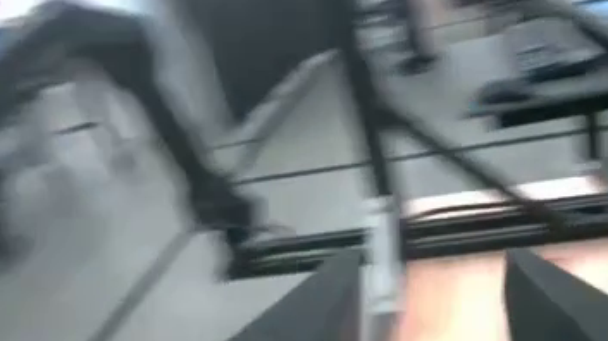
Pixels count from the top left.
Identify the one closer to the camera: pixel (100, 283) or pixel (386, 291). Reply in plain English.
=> Of pixel (100, 283) and pixel (386, 291), the one in front from the camera's view is pixel (386, 291).
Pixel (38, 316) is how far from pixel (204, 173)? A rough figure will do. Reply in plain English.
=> Pixel (204, 173) and pixel (38, 316) sit about 241 centimetres from each other.
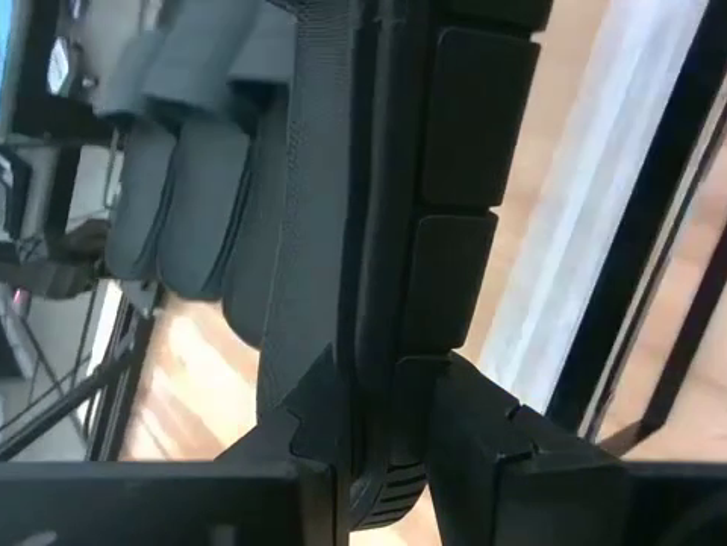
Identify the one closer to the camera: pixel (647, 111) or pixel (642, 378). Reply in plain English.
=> Of pixel (647, 111) and pixel (642, 378), the one in front from the camera's view is pixel (647, 111).
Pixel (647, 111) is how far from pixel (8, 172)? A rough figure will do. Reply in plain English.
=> Pixel (8, 172) and pixel (647, 111) sit about 112 centimetres from each other.
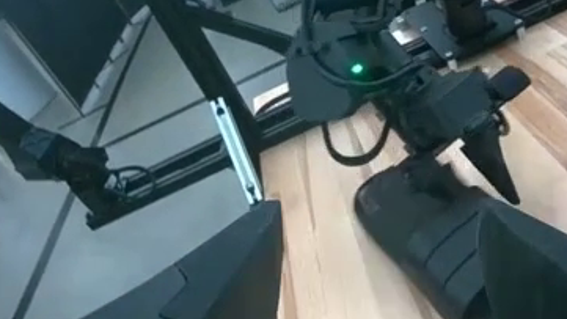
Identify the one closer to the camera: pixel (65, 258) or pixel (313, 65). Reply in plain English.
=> Of pixel (65, 258) and pixel (313, 65), the one in front from the camera's view is pixel (313, 65).
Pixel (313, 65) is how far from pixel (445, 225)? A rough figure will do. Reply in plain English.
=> Pixel (445, 225) and pixel (313, 65) sit about 18 centimetres from each other.
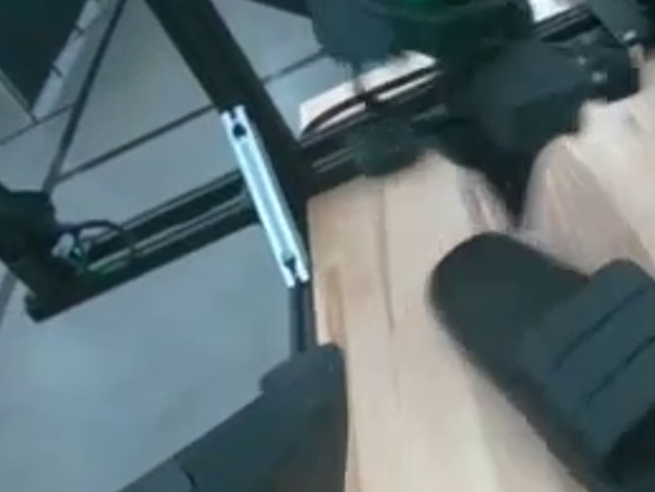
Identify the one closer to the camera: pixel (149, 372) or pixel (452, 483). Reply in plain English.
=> Of pixel (149, 372) and pixel (452, 483), the one in front from the camera's view is pixel (452, 483).
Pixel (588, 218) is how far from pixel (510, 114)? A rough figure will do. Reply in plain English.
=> Pixel (510, 114) and pixel (588, 218) sit about 14 centimetres from each other.
